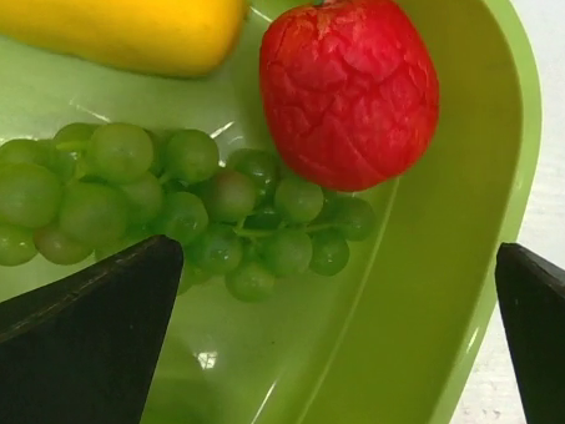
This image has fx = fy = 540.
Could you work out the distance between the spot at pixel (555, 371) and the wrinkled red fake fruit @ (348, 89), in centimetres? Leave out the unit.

9.7

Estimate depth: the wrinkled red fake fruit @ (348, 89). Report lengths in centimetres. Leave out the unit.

16.0

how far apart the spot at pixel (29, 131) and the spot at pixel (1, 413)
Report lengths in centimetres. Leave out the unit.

14.7

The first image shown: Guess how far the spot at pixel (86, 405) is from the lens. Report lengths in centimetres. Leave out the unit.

10.8

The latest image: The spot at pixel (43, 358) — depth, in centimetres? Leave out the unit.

9.3

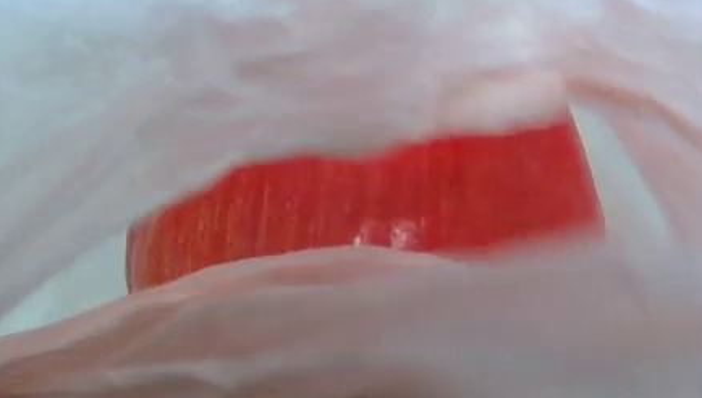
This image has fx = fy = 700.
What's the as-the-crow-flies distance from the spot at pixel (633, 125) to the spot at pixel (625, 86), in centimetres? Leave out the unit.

2.1

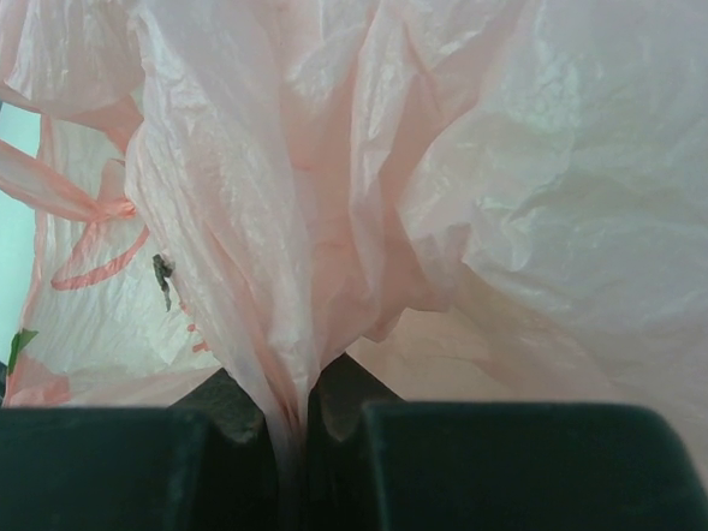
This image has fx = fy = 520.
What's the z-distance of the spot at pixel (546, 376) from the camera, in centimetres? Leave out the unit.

17.6

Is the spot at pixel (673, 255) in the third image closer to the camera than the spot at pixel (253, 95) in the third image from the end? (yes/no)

yes

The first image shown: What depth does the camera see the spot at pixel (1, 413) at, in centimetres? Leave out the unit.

8.4

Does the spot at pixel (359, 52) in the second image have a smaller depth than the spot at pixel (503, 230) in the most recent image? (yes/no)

no

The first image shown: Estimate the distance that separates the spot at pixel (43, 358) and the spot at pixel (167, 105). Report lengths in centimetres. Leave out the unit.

14.0

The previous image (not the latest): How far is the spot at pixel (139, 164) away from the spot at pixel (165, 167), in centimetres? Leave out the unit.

0.9

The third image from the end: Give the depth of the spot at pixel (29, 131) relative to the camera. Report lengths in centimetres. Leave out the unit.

20.9

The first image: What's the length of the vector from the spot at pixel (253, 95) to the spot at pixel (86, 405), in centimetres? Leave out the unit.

14.5

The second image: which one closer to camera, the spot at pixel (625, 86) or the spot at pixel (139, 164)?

spot at pixel (139, 164)

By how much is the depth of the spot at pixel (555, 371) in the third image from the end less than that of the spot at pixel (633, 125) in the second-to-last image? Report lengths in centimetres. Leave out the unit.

21.8

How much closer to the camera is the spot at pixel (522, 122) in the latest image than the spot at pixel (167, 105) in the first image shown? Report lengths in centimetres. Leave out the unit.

4.3

